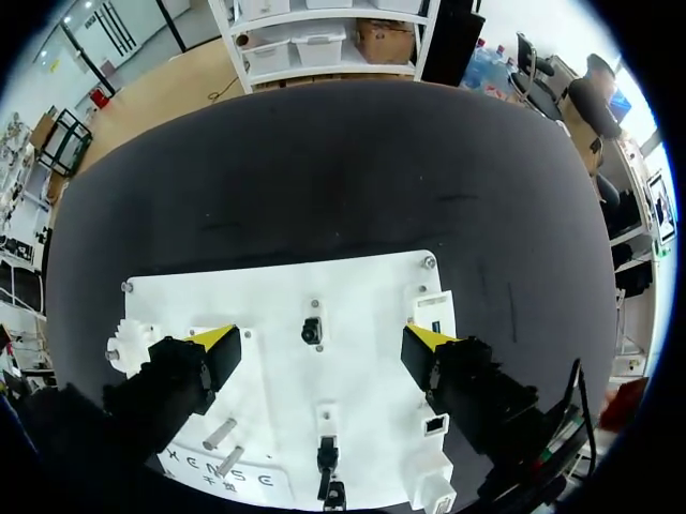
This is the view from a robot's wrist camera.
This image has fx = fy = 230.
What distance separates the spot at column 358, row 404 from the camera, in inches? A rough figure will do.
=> ~5 inches
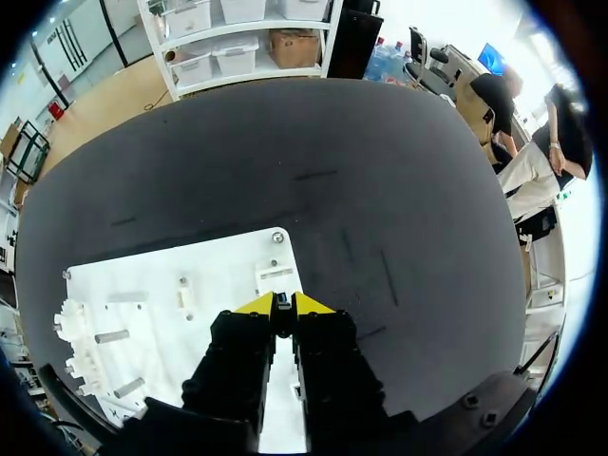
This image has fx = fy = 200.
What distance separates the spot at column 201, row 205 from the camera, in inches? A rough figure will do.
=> ~7 inches
